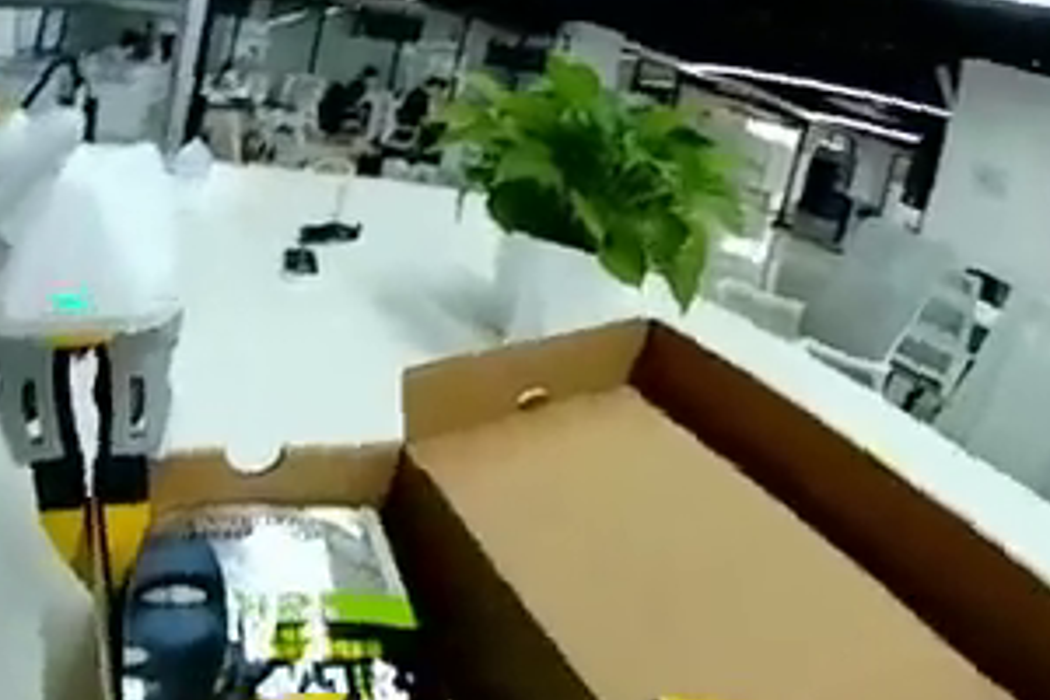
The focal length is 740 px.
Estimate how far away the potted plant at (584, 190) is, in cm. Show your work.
Physical span ≈ 26.2 cm
Endpoints: (490, 216), (721, 155)
Apparent span = √((721 − 490)² + (216 − 155)²) = 239 px
Distance from the camera = focal length × physical span ÷ apparent span = 740 × 26.2 ÷ 239 = 81.1 cm
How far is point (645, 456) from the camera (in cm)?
36.4
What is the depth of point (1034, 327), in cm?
86.3
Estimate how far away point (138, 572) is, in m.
0.270
